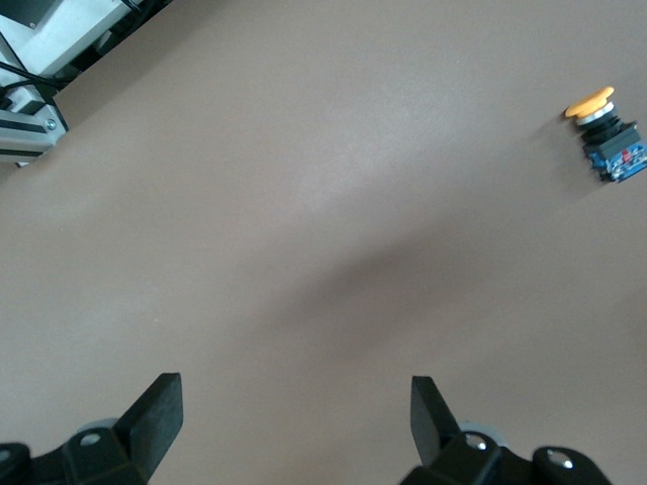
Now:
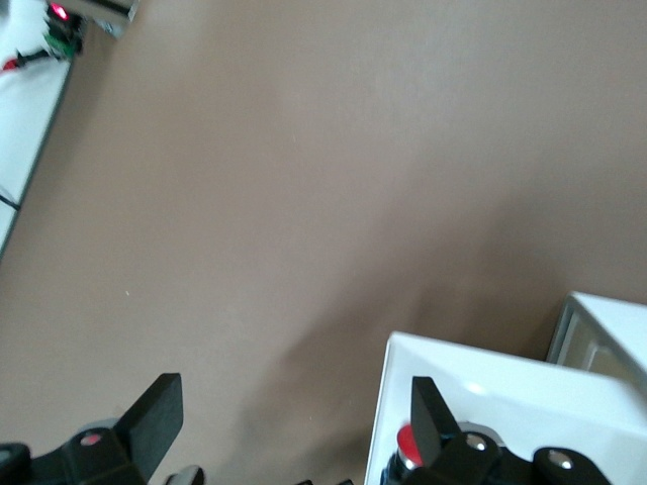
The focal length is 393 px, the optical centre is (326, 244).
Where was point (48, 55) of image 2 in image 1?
out of view
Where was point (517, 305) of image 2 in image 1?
out of view
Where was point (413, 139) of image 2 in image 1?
[253, 365]
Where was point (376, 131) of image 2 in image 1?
[225, 346]
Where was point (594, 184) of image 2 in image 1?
[376, 454]
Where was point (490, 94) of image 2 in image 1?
[322, 359]
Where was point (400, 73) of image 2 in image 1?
[259, 312]
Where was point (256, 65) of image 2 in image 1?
[141, 247]
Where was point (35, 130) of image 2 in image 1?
out of view
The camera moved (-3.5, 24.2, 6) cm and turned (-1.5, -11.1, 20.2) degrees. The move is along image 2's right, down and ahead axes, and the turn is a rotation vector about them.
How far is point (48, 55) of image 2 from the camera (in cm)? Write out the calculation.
In image 1: out of view, so can't triangulate
Depth ~ 46.3 cm
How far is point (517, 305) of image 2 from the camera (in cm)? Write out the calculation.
In image 1: out of view, so can't triangulate
Depth ~ 41.9 cm
